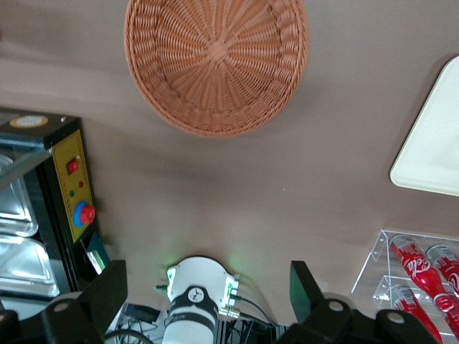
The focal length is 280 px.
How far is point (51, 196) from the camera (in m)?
0.517
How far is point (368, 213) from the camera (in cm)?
64.1
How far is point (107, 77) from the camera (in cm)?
53.2
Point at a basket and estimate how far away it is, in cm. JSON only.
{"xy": [217, 64], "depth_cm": 49.4}
